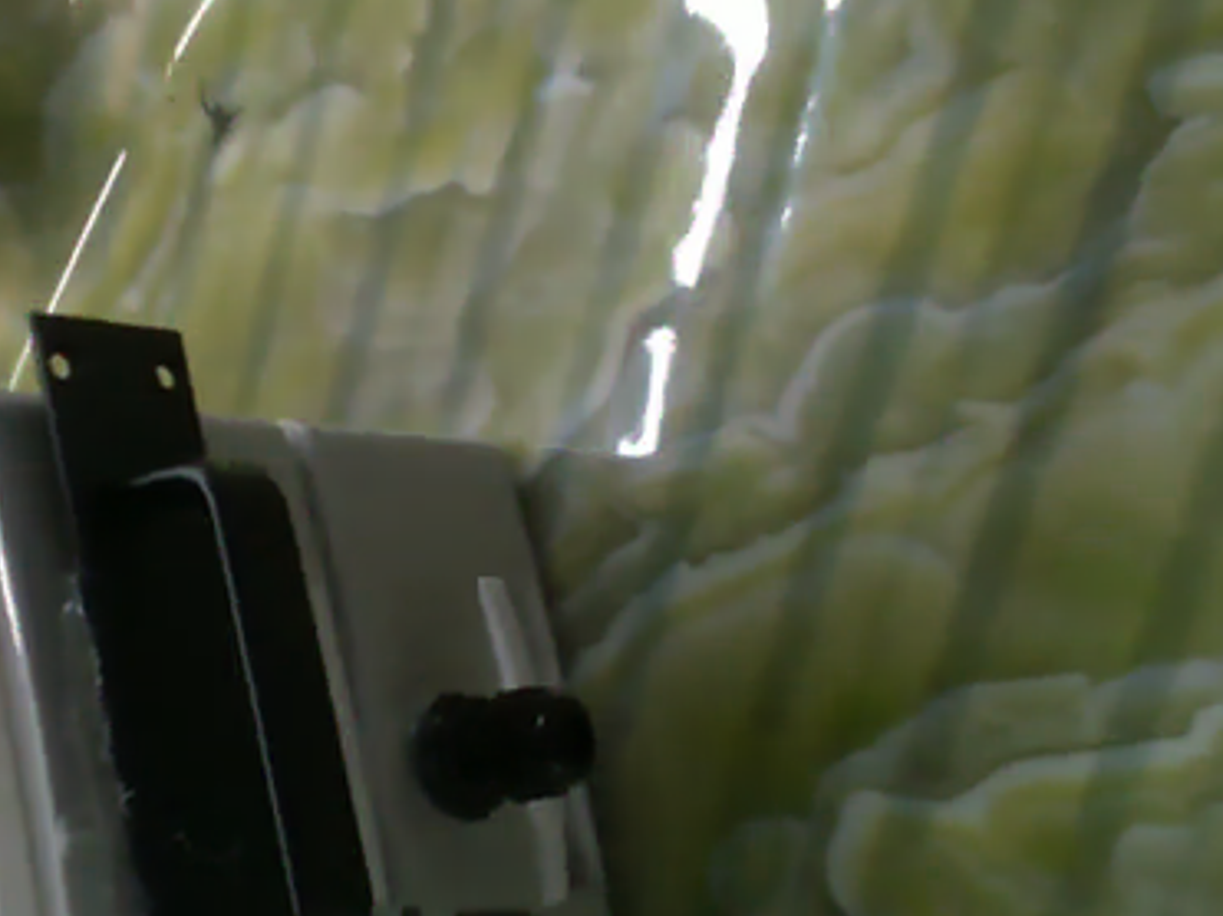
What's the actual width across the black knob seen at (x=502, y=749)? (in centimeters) 2.3 cm
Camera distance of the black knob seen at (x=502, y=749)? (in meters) 0.329 m
